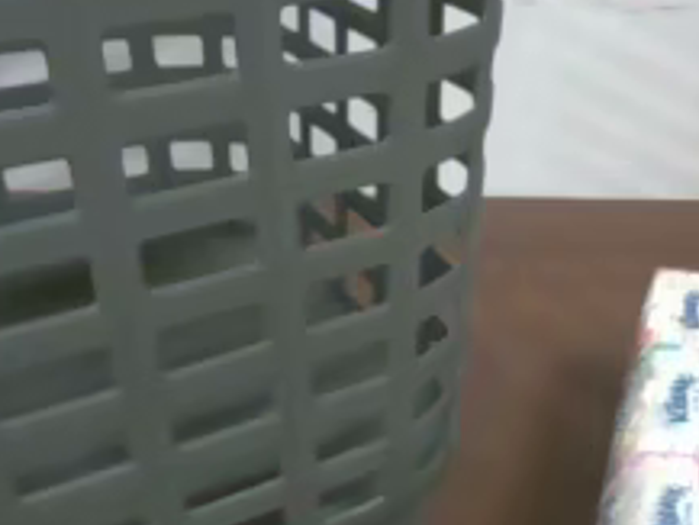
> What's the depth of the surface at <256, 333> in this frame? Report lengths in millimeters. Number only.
273
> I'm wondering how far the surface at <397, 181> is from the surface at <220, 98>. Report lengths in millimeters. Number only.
52
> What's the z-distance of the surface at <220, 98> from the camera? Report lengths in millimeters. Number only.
223
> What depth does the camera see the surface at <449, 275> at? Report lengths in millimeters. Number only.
286
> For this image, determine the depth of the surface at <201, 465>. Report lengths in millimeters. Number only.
273
